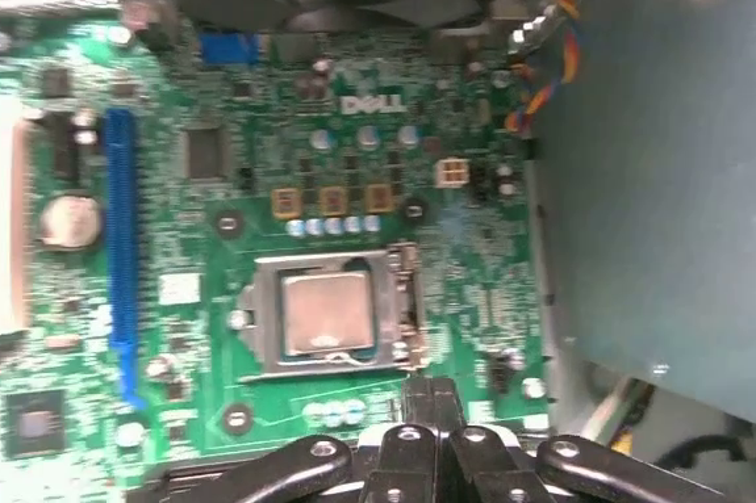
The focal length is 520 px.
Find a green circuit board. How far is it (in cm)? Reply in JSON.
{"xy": [230, 135], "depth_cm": 21.1}
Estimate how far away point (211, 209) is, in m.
0.207
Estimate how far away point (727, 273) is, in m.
0.122
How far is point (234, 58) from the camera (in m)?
0.213
